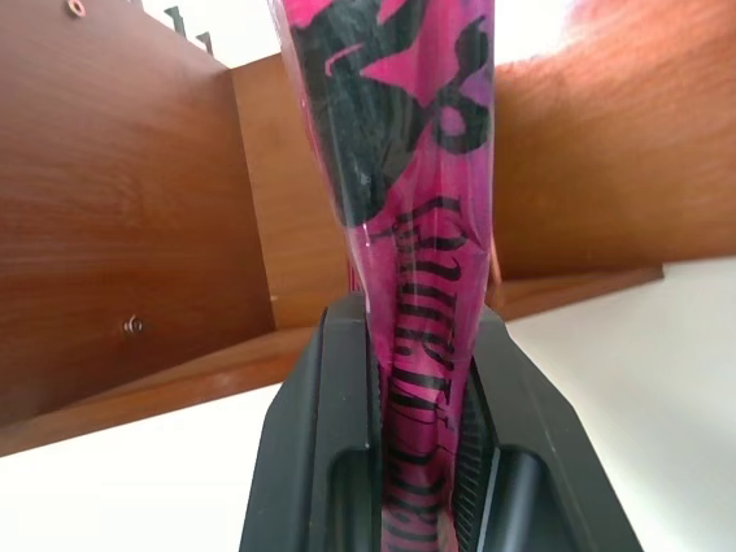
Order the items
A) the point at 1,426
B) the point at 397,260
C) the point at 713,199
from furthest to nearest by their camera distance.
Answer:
1. the point at 713,199
2. the point at 1,426
3. the point at 397,260

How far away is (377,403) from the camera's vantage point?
0.066 m

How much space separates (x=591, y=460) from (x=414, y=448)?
0.022 metres

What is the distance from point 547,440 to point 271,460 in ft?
0.108

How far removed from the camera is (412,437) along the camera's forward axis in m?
0.069

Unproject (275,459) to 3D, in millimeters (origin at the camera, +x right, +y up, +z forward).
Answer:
(-11, -22, 60)

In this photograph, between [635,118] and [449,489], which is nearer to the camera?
[449,489]

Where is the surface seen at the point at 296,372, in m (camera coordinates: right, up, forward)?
(-0.010, -0.013, 0.072)

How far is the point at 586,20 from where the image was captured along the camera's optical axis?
30.9 centimetres

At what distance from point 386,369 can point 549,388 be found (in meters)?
0.022

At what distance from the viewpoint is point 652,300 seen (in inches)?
10.98

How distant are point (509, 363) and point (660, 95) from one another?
27.3 cm

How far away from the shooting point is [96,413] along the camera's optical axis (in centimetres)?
16.5

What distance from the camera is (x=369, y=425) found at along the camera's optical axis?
6.3 cm

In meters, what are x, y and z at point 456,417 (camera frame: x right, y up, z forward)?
(0.012, -0.019, 0.069)

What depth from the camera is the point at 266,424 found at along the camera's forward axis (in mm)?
64

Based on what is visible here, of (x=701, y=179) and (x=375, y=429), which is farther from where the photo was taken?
(x=701, y=179)

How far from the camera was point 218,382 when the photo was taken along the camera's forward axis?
0.178 metres

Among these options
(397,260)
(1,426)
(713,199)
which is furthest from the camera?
(713,199)

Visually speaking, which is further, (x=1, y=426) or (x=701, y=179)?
(x=701, y=179)

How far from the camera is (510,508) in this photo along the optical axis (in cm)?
6.3

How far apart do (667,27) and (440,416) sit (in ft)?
0.957

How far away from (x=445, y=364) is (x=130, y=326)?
0.588 ft
